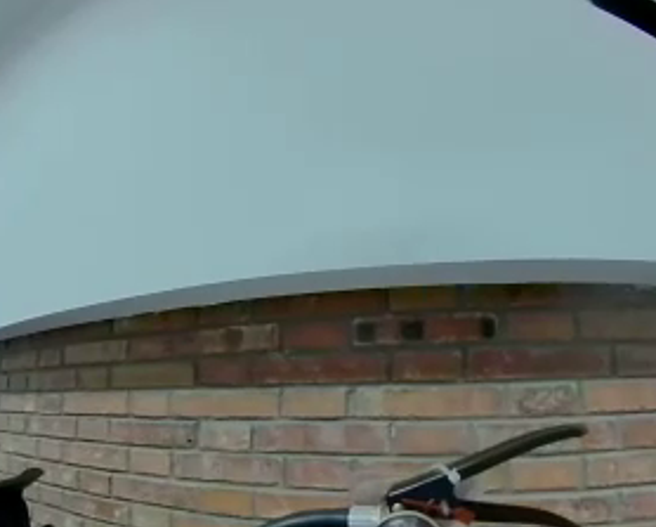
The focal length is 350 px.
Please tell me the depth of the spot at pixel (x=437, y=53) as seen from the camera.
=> Around 537 mm.
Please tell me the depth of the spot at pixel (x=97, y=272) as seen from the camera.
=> Around 611 mm.
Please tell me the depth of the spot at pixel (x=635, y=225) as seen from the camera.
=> Around 374 mm.
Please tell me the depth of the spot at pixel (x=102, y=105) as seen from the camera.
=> Around 798 mm.
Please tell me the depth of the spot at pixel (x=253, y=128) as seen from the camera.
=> Around 592 mm.
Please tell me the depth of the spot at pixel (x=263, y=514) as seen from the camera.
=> Around 506 mm.
